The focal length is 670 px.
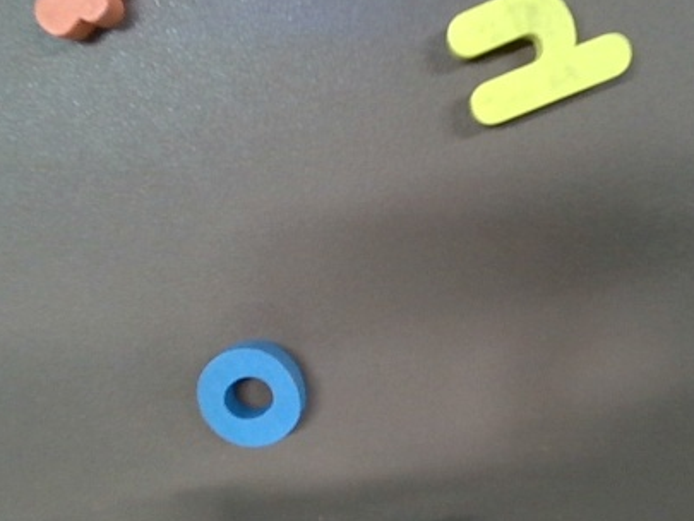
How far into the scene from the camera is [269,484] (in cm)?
16.7

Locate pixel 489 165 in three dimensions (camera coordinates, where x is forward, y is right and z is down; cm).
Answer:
(14.8, 3.2, -2.1)

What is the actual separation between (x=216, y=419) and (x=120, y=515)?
0.147 ft

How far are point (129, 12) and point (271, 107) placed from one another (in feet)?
0.120

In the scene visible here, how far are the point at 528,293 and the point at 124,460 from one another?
110 millimetres

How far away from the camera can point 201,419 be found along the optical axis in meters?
0.166

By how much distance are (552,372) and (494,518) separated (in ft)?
0.135

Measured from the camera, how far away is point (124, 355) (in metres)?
0.165

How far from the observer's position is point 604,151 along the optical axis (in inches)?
5.70

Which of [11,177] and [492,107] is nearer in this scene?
[492,107]

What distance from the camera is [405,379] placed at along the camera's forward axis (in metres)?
0.158

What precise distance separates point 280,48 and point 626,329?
0.101m

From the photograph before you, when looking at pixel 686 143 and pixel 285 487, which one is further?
pixel 285 487

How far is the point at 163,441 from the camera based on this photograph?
0.550 feet

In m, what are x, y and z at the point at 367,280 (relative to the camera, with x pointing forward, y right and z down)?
(0.155, 0.005, 0.005)

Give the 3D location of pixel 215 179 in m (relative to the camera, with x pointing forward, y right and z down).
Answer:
(0.155, -0.030, -0.018)

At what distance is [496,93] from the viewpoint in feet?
0.455

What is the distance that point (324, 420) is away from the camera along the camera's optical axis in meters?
0.162

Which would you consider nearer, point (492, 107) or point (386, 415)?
point (492, 107)

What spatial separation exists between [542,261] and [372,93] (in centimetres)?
5.3

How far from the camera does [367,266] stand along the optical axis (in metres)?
0.155
